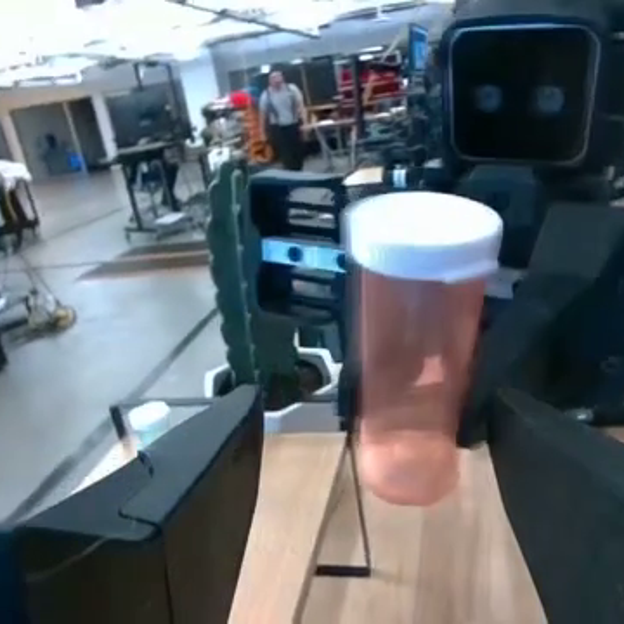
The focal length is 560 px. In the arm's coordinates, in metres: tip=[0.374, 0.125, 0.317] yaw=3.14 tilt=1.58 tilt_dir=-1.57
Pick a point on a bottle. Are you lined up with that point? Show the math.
Bottle: at (409, 375)
Going straight down, the gripper lands: below the picture
Error right in the picture: about 0.006 m
Error up in the picture: about 0.006 m
Picture right, in the arm's axes = (cos(yaw), sin(yaw)) = (cos(3.14), sin(3.14)) = (-1.000, 0.002)
Picture up, in the arm's axes = (-sin(yaw), cos(yaw)) = (-0.002, -1.000)
Move = error right * picture right + error up * picture up = 0.006 * (-1.000, 0.002) + 0.006 * (-0.002, -1.000) = (-0.006, -0.006) m
Target = tip + move = (0.374, 0.125) + (-0.006, -0.006) = (0.368, 0.119) m
Length of the move = sqrt((-0.006)^2 + (-0.006)^2) = 0.008 m
Lined up (within 0.02 m)? 0.008 < 0.02, so yes
